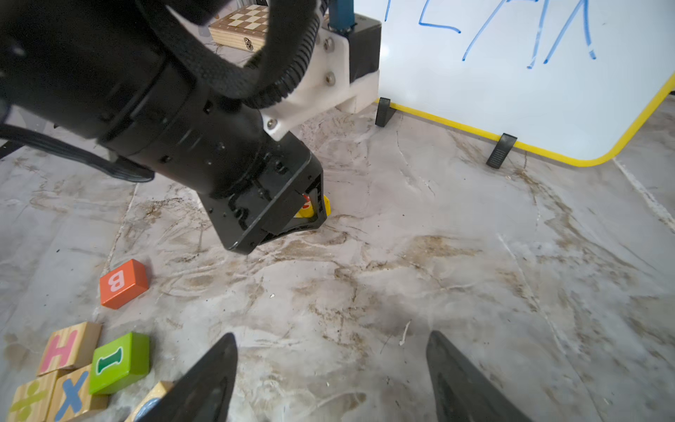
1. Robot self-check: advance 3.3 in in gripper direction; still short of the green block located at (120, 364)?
nope
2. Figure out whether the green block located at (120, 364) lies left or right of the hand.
left
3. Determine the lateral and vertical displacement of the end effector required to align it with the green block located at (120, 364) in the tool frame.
6.0 in left / 3.2 in down
